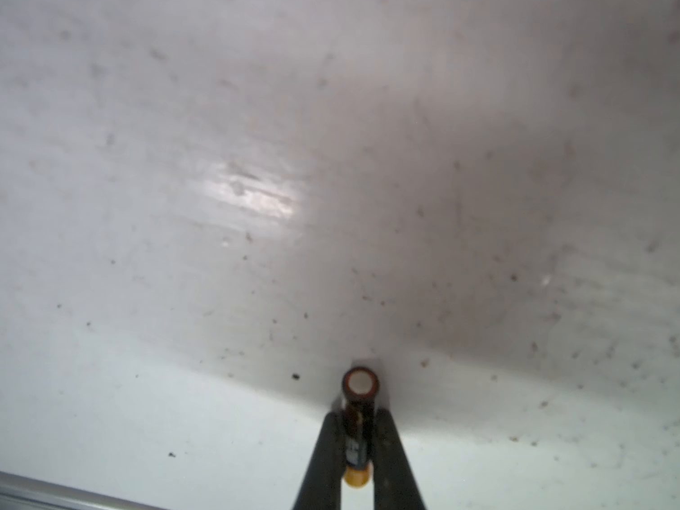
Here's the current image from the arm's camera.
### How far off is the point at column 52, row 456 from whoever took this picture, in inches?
5in

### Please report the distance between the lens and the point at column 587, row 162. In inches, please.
2in

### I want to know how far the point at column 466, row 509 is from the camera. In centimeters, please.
11cm

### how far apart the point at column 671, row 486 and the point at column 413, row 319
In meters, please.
0.11m

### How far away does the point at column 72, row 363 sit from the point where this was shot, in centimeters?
9cm

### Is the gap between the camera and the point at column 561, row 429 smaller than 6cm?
no

